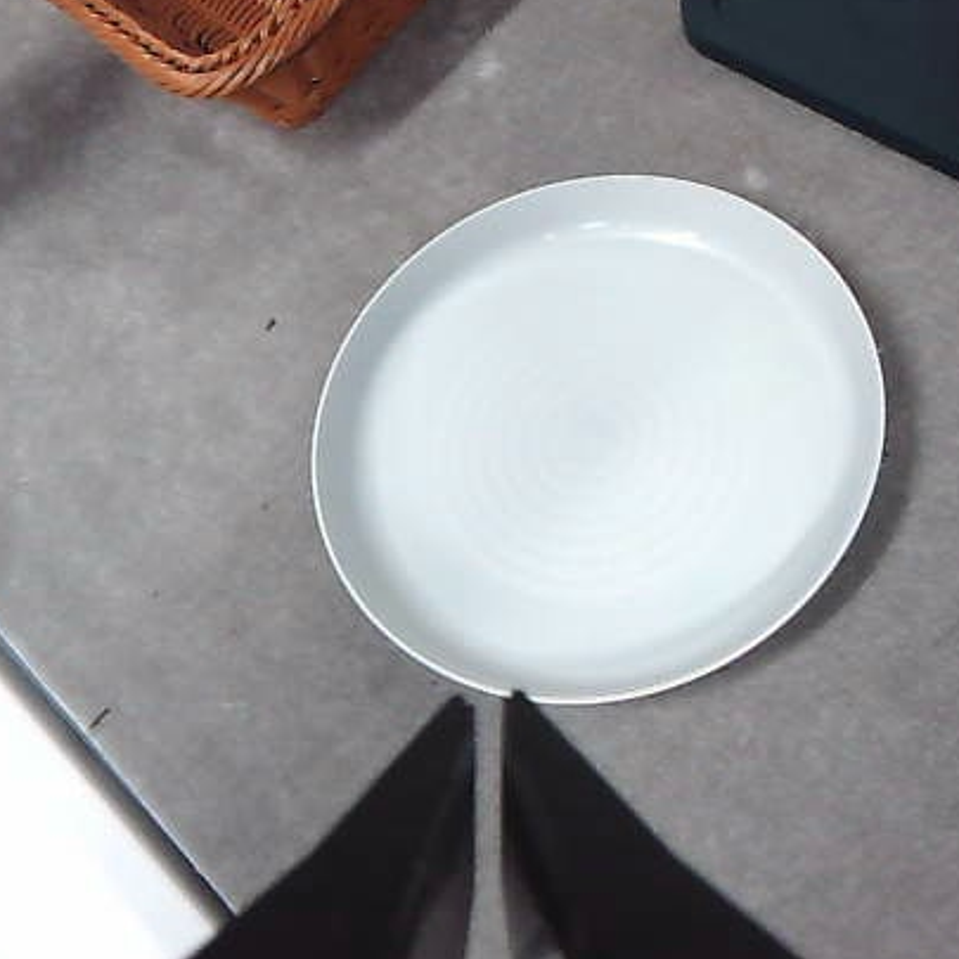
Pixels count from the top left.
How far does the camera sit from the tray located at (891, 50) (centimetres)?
About 37.9cm from the camera.
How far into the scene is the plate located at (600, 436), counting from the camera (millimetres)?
Around 355mm.
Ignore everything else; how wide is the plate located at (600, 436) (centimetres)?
About 18.4cm, judging by the image.
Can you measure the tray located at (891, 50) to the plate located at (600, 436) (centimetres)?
The distance is about 17.4cm.
